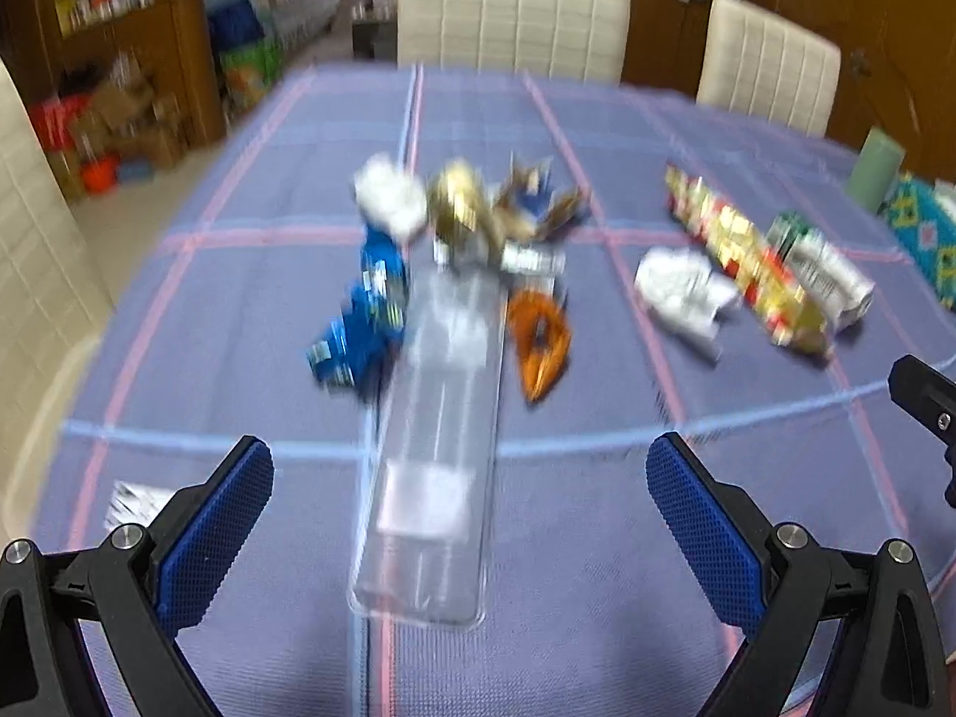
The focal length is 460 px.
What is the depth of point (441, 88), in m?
0.522
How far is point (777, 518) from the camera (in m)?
0.175
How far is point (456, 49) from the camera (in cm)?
66.8
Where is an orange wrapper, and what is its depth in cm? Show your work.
Location: (538, 346)
Opposite edges: (529, 287), (552, 388)
Size in the image = √((552 − 529)² + (388 − 287)²) = 104 px
Physical size ≈ 5.3 cm
Distance from the camera = focal length × physical size / size in the image = 460 × 5.3 / 104 = 23.4 cm
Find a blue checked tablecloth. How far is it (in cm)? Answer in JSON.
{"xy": [608, 545], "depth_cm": 17.2}
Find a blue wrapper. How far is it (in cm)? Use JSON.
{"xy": [365, 316], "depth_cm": 21.1}
